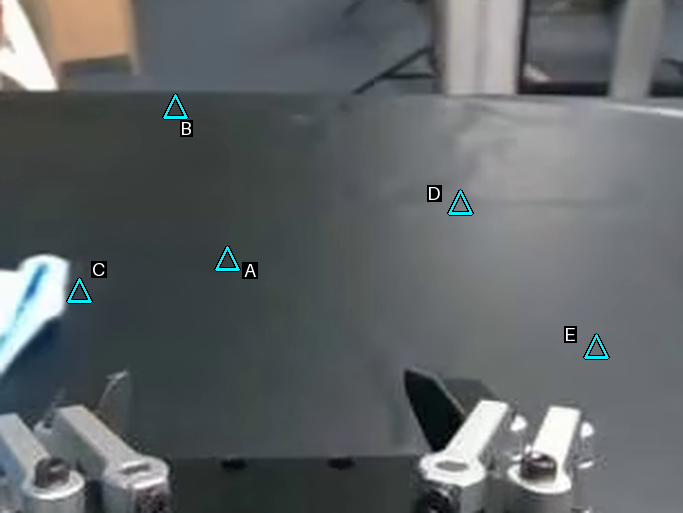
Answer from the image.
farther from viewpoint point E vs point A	point A
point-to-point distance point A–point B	8.5 in
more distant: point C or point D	point D
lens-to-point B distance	22.5 in
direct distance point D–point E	5.1 in
